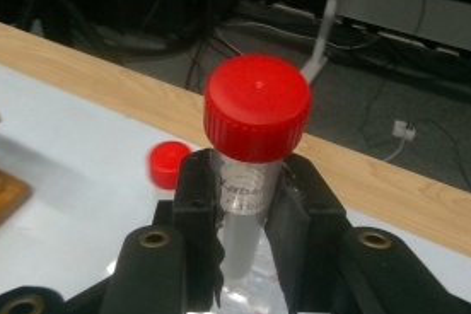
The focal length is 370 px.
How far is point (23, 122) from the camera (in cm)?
36.2
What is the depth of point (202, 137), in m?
0.389
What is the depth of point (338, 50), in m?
1.700
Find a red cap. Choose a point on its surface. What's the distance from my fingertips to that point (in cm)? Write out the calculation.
Where the fingertips would meet: at (235, 190), depth ≈ 11.2 cm
Red cap: at (168, 154), depth ≈ 16.0 cm
Forward = object depth − fingertip depth = 16.0 − 11.2 = 4.8 cm
Right of the fingertips ≈ -2.5 cm
Down from the fingertips ≈ -1.2 cm
Total distance = √(forward² + right² + down²) = √(4.8² + (-2.5)² + (-1.2)²) = 5.5 cm
